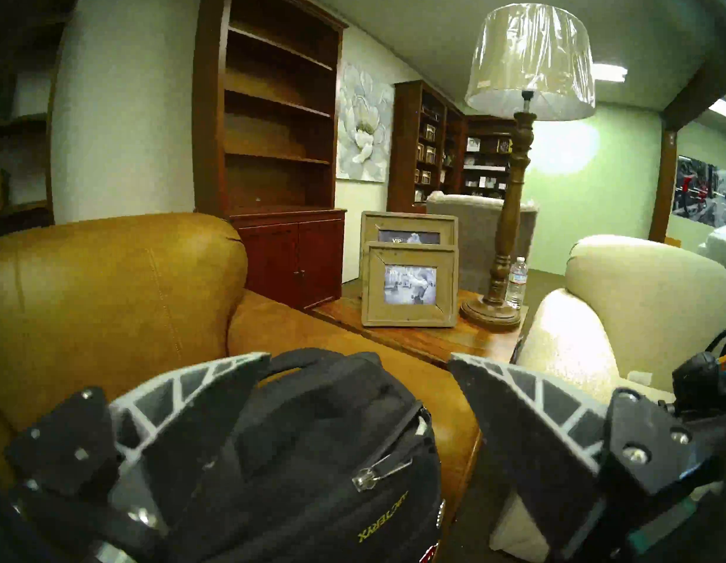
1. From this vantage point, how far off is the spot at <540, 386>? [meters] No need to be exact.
~0.08 m
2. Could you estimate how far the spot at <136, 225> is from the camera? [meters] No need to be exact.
~0.61 m
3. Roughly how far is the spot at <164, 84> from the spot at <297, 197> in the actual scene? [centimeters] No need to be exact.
~114 cm
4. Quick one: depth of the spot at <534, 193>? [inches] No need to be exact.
~151 in
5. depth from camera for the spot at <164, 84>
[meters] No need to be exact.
~1.26 m
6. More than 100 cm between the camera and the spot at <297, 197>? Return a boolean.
true
